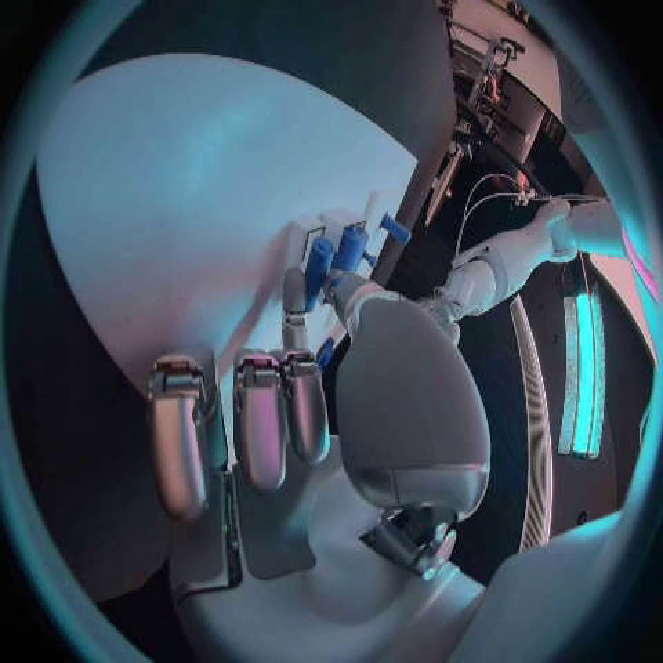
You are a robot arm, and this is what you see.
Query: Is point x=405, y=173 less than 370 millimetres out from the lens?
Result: Yep.
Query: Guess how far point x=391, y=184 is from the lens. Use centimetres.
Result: 20.4 centimetres.
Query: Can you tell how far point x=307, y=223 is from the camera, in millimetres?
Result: 118 millimetres.
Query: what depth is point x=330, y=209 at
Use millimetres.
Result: 134 millimetres.
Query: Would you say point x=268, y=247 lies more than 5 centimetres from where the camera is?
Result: Yep.
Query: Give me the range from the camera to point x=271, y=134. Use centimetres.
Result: 6.4 centimetres.
